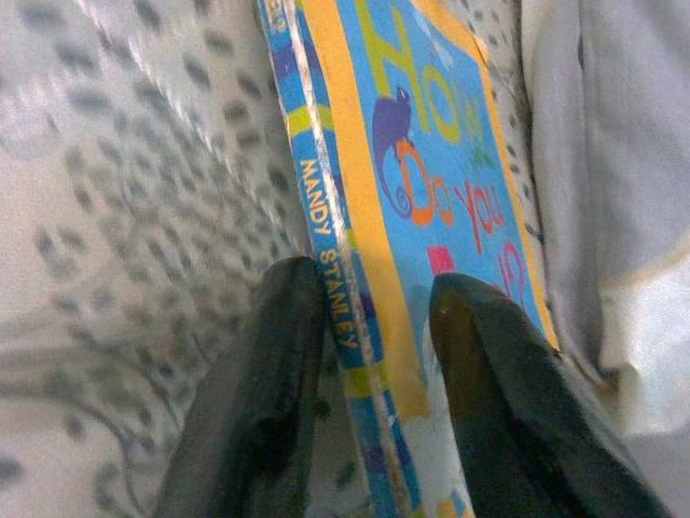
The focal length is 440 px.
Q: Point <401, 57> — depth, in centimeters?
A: 14.9 cm.
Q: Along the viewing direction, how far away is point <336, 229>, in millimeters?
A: It's about 101 mm away.
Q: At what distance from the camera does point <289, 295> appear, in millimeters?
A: Maybe 86 mm.
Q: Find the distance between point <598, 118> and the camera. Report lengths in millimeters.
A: Its depth is about 242 mm.
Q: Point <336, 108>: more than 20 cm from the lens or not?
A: Nope.
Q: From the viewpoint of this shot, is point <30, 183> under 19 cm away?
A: Yep.
